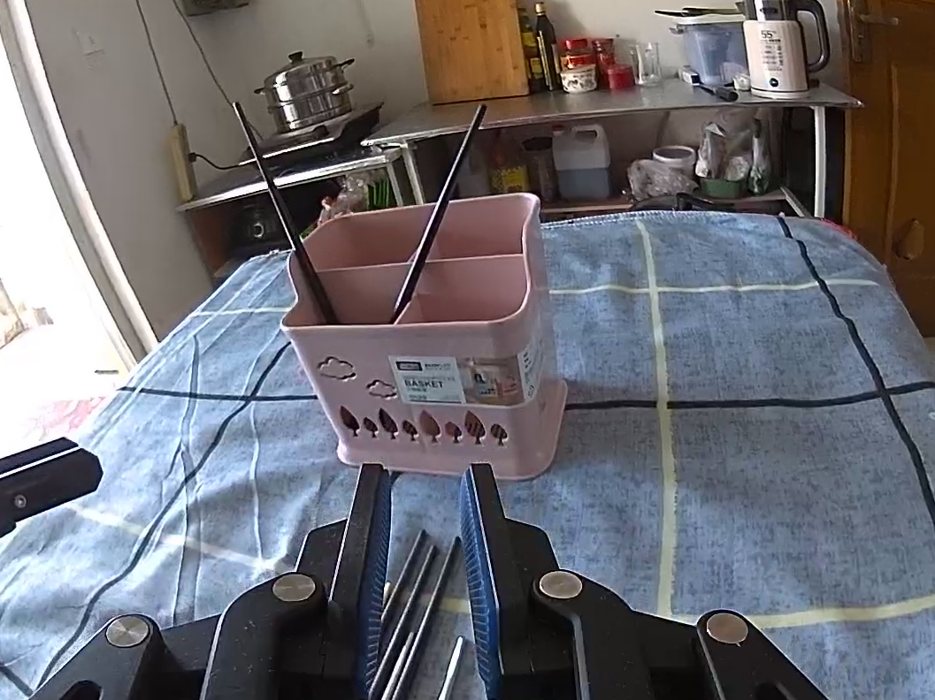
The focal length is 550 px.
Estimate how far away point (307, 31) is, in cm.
154.8
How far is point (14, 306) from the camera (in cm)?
323.2
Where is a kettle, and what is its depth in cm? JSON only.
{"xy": [775, 41], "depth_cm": 82.9}
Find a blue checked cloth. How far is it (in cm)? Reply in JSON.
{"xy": [765, 448], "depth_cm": 26.7}
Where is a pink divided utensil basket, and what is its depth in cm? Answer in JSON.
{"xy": [460, 384], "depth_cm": 28.9}
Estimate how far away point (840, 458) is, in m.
0.238
